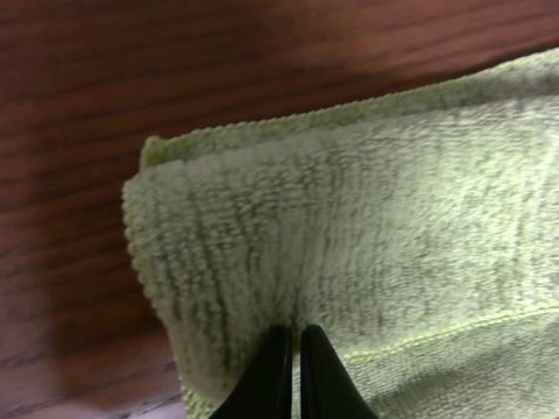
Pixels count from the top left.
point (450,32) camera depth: 0.122m.
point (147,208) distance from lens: 0.087m.
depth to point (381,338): 0.107m.
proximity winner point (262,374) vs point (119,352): Point (262,374).
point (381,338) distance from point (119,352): 0.072m.
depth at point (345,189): 0.095m.
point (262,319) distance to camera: 0.095m.
